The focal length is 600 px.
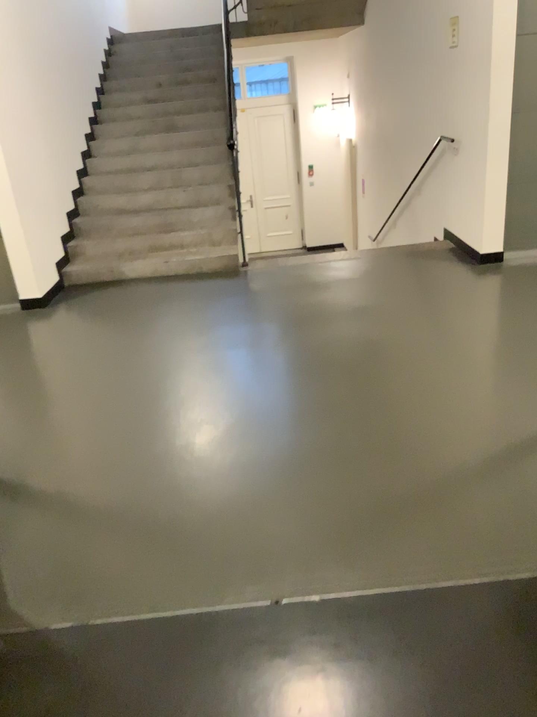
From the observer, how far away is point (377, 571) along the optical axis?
75.0 inches

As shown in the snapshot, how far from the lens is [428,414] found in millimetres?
2762

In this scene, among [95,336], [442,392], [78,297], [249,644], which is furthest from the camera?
[78,297]

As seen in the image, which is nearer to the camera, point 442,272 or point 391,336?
point 391,336

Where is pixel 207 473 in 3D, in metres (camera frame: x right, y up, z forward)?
(-0.25, -0.51, 2.51)

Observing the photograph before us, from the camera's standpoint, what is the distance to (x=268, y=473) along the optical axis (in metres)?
2.47

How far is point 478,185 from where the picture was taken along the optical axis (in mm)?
4664

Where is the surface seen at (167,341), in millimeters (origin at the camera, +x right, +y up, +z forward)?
(-642, 58, 3861)

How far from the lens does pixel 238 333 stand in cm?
389

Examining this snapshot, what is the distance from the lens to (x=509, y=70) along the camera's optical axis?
13.8 ft

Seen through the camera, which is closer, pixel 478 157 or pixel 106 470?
pixel 106 470

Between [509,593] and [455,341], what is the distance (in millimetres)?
1865

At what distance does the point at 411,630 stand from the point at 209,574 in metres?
0.66

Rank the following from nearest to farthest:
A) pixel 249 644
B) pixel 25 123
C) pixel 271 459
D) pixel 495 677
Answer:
pixel 495 677
pixel 249 644
pixel 271 459
pixel 25 123

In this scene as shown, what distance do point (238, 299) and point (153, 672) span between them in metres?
3.16

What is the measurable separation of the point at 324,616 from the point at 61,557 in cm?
96

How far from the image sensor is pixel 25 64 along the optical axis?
4516 millimetres

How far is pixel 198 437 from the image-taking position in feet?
9.14

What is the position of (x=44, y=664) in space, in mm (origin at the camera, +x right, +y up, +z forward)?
(-632, -888, 1697)

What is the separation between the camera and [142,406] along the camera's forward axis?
310 centimetres

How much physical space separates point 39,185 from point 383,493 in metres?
3.81

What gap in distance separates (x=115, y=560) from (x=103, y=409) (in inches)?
45.4

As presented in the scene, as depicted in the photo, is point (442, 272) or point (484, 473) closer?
point (484, 473)
